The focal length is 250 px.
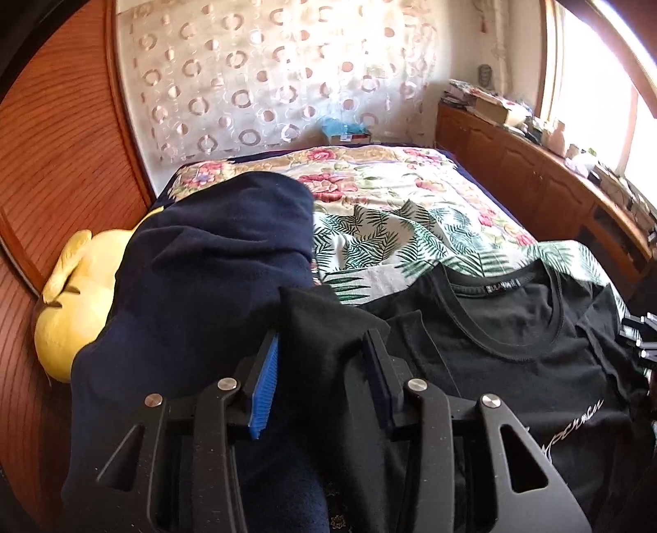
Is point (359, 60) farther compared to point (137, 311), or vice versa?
point (359, 60)

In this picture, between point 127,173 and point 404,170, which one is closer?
point 127,173

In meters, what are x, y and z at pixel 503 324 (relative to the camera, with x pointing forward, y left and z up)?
(0.199, -0.175, -0.047)

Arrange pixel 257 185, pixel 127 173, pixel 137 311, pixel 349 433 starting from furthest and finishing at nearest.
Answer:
1. pixel 127 173
2. pixel 257 185
3. pixel 137 311
4. pixel 349 433

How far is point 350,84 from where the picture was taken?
1.408 metres

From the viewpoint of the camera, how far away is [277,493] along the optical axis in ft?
0.274

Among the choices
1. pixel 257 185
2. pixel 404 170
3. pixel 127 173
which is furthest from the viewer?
pixel 404 170

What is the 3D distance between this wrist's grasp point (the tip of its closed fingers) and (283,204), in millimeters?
94

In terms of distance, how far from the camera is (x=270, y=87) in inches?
52.77

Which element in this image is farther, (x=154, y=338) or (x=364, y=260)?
(x=364, y=260)

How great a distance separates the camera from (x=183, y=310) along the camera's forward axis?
123 millimetres

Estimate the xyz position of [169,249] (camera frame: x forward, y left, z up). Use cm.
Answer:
(13.4, 9.3, 1.6)

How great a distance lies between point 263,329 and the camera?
0.395 feet

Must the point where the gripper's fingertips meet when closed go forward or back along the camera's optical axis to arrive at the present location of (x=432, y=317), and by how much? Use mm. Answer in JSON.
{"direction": "forward", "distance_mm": 77}

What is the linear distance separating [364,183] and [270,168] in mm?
417

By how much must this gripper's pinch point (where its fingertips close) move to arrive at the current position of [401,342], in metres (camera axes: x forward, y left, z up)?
(0.064, -0.064, -0.019)

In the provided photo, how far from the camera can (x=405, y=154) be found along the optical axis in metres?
1.132

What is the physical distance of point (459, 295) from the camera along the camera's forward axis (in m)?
0.227

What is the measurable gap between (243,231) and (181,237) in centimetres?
4.1

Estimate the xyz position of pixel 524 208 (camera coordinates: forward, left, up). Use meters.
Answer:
(1.104, -1.184, 0.400)

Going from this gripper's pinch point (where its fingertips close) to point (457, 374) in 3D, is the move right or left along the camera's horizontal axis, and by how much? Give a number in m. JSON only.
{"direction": "right", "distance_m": 0.108}

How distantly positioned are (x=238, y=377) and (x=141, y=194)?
1086 mm

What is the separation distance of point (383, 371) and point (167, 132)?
206.2 cm

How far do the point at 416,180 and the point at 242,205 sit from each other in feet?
3.203

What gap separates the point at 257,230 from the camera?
145mm

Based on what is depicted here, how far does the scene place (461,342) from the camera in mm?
192

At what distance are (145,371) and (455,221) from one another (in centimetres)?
86.3
